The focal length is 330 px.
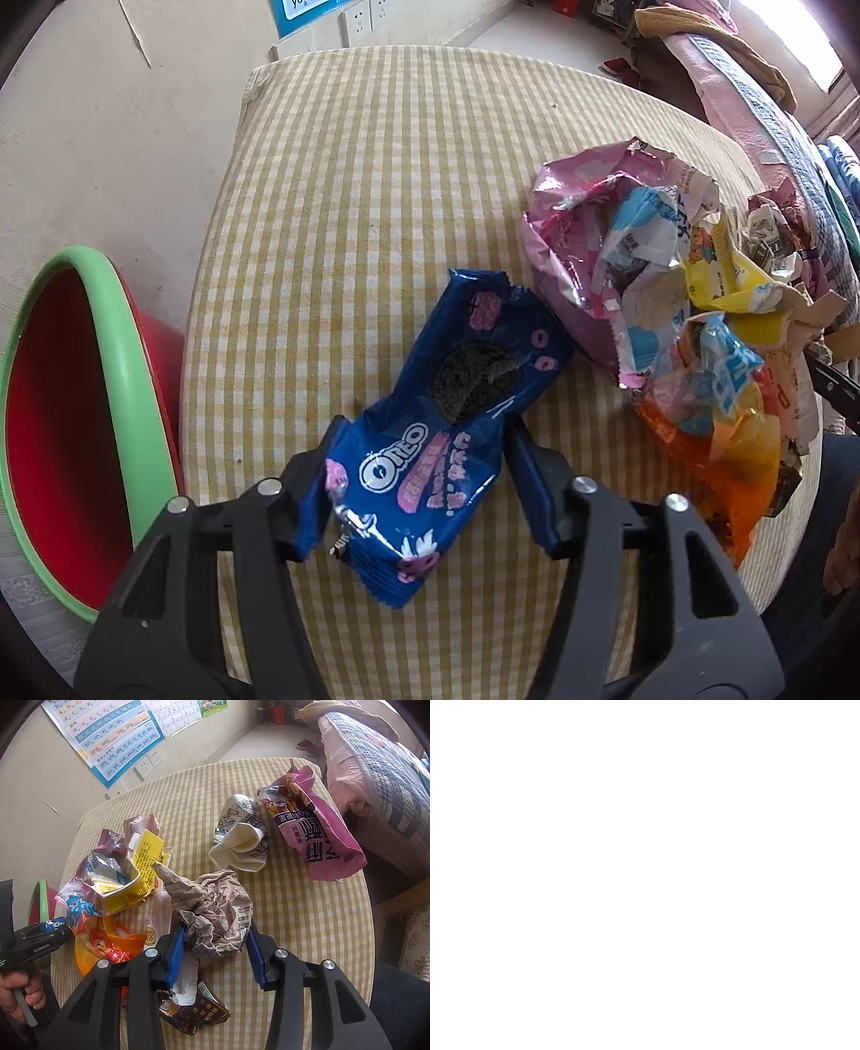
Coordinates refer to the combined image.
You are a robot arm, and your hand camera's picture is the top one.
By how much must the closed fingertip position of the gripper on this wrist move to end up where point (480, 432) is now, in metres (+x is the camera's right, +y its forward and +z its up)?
(0.018, -0.025, 0.003)

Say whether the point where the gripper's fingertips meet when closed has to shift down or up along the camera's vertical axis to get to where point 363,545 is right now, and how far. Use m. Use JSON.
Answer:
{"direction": "down", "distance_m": 0.021}

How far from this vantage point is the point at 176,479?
0.351ft

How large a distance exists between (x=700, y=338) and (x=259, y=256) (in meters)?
0.192

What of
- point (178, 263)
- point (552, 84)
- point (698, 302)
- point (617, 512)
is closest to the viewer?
point (617, 512)

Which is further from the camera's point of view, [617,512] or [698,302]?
[698,302]

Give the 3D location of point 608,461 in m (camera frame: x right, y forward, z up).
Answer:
(0.083, 0.129, -0.057)

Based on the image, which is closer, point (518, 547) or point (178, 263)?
point (518, 547)

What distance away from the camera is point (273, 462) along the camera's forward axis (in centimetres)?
12.0

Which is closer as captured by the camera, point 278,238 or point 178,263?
point 278,238

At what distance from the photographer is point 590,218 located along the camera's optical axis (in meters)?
0.114

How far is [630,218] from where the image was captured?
11.0 centimetres

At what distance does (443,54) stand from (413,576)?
319 millimetres

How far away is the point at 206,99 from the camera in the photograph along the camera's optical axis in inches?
10.31

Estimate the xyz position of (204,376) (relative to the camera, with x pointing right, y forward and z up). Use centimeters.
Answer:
(-10.3, 12.6, -1.8)

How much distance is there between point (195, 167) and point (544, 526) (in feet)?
1.627

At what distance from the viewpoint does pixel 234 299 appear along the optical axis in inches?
5.36

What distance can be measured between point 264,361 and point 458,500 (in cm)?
9.8

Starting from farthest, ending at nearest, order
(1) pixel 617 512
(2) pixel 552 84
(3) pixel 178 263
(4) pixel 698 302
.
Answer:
(3) pixel 178 263
(2) pixel 552 84
(4) pixel 698 302
(1) pixel 617 512

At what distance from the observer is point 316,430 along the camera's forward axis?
0.125 metres

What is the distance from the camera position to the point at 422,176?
0.520ft

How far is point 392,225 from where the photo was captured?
150mm

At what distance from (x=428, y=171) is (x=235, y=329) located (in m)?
0.124

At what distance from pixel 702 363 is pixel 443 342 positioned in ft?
0.319

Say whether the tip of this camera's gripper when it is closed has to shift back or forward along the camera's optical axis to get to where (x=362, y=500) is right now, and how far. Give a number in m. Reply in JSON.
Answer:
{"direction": "back", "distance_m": 0.044}

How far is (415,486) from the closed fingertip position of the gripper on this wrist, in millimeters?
39

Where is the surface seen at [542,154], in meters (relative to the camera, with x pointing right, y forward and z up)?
(0.069, 0.170, 0.111)
